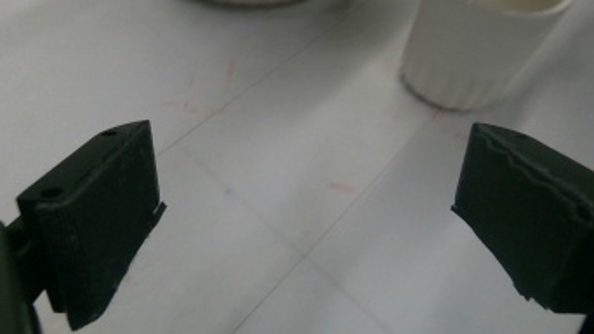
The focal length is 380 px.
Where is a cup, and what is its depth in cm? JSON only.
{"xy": [480, 39], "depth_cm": 17.4}
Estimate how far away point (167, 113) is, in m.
0.214
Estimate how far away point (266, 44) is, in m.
0.246
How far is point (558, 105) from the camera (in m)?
0.227
